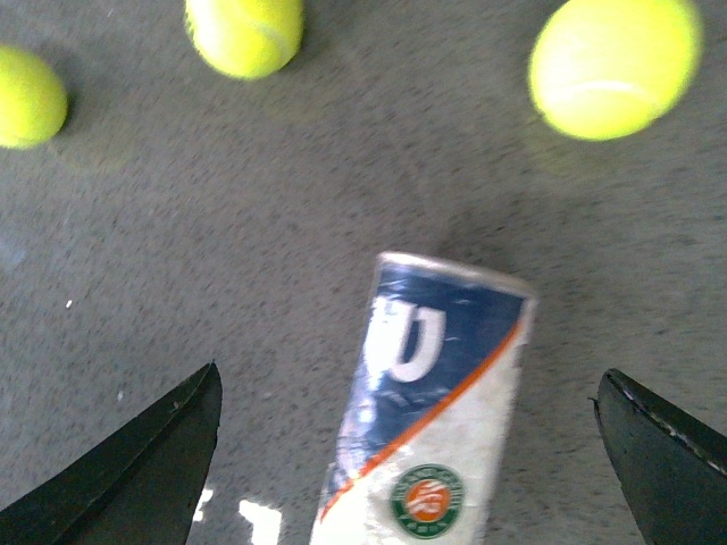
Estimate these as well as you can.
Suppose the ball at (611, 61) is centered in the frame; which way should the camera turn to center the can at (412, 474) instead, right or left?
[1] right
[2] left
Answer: 2
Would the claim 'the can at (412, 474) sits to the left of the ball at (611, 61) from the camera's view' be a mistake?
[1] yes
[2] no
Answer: 2
